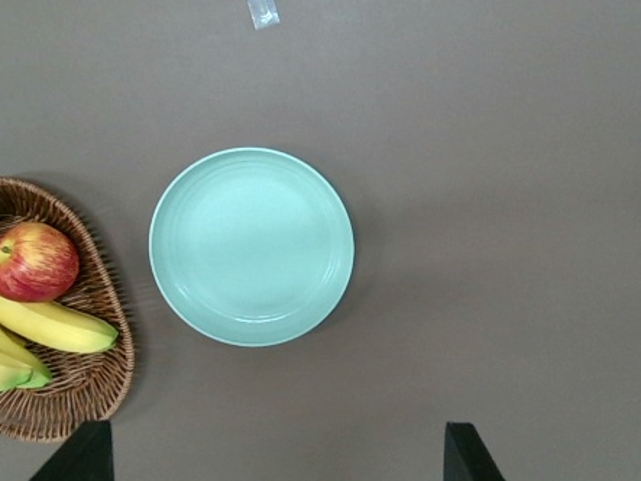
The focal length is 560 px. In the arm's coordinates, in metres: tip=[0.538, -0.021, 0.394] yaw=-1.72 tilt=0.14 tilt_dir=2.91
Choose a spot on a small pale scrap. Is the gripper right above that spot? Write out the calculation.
Small pale scrap: at (261, 5)
Spot straight below the gripper: (309, 194)
Offset right in the picture ≈ -0.041 m
Offset up in the picture ≈ 0.177 m
Picture right, in the arm's axes = (cos(yaw), sin(yaw)) = (cos(-1.72), sin(-1.72)) = (-0.149, -0.989)
Picture up, in the arm's axes = (-sin(yaw), cos(yaw)) = (0.989, -0.149)
Move = offset right · picture right + offset up · picture up = -0.041 · (-0.149, -0.989) + 0.177 · (0.989, -0.149) = (0.181, 0.014) m
New position = tip + move = (0.538, -0.021) + (0.181, 0.014) = (0.719, -0.007) m
Distance to move = √(0.181² + 0.014²) = 0.182 m
Lined up (within 0.02 m)? 0.182 ≥ 0.02, so no
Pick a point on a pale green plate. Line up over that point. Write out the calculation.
Pale green plate: at (251, 231)
Spot straight below the gripper: (309, 194)
Offset right in the picture ≈ -0.058 m
Offset up in the picture ≈ -0.036 m
Picture right, in the arm's axes = (cos(yaw), sin(yaw)) = (cos(-1.72), sin(-1.72)) = (-0.149, -0.989)
Picture up, in the arm's axes = (-sin(yaw), cos(yaw)) = (0.989, -0.149)
Move = offset right · picture right + offset up · picture up = -0.058 · (-0.149, -0.989) + (-0.036) · (0.989, -0.149) = (-0.027, 0.063) m
New position = tip + move = (0.538, -0.021) + (-0.027, 0.063) = (0.511, 0.042) m
Distance to move = √((-0.027)² + 0.063²) = 0.069 m
Lined up before the move (within 0.02 m)? 0.069 ≥ 0.02, so no
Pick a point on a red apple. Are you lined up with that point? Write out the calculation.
Red apple: at (32, 262)
Spot straight below the gripper: (309, 194)
Offset right in the picture ≈ -0.242 m
Offset up in the picture ≈ -0.043 m
Picture right, in the arm's axes = (cos(yaw), sin(yaw)) = (cos(-1.72), sin(-1.72)) = (-0.149, -0.989)
Picture up, in the arm's axes = (-sin(yaw), cos(yaw)) = (0.989, -0.149)
Move = offset right · picture right + offset up · picture up = -0.242 · (-0.149, -0.989) + (-0.043) · (0.989, -0.149) = (-0.006, 0.246) m
New position = tip + move = (0.538, -0.021) + (-0.006, 0.246) = (0.532, 0.225) m
Distance to move = √((-0.006)² + 0.246²) = 0.246 m
Lined up (within 0.02 m)? 0.246 ≥ 0.02, so no
